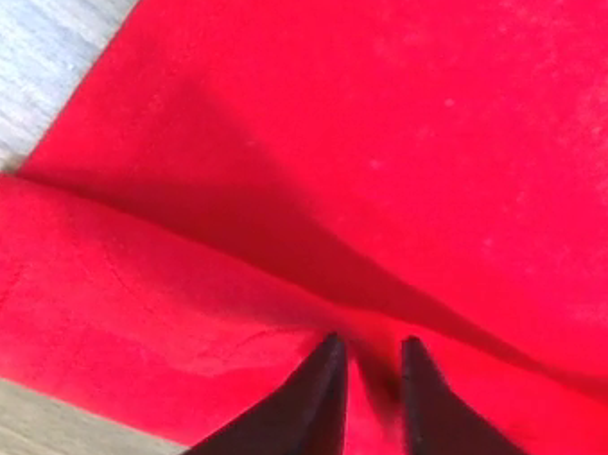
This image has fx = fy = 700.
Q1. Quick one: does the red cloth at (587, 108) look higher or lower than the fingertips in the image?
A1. The red cloth at (587, 108) is higher in the image.

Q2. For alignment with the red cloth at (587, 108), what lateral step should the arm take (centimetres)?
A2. That's 5.3 cm to the right.

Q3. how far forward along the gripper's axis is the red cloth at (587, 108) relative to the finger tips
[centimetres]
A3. The red cloth at (587, 108): 6.1 cm.

